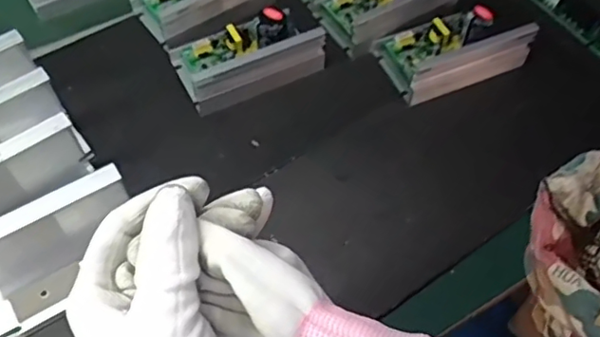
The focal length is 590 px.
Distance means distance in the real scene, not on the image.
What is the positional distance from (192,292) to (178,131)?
30.9 centimetres

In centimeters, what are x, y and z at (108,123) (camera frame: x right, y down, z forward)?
(-17.5, -4.1, 54.5)

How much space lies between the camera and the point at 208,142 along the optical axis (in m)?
0.530

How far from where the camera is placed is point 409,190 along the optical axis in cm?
51.5

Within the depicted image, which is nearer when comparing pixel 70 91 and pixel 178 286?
pixel 178 286

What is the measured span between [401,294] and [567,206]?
22.3 cm

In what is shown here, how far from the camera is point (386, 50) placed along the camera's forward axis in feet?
1.886

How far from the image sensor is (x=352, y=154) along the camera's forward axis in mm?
521

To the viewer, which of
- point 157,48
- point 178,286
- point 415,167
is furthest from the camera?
point 157,48

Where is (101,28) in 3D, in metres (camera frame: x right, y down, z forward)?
(-0.203, -0.143, 0.609)

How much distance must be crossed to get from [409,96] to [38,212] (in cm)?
33.0

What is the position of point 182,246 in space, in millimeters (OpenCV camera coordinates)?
(-50, 33, 250)

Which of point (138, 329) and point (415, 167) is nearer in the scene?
point (138, 329)

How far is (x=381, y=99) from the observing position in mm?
550

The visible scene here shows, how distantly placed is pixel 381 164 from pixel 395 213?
47 mm

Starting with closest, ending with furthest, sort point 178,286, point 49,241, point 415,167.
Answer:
point 178,286, point 49,241, point 415,167

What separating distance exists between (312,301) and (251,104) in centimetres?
30.5

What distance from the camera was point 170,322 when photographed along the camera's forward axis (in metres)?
0.249

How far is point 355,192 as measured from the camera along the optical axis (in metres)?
0.508

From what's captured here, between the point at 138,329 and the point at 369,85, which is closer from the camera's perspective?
the point at 138,329

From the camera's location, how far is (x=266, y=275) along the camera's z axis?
0.860 feet

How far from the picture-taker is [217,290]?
275 millimetres

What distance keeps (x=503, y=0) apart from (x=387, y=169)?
236 millimetres
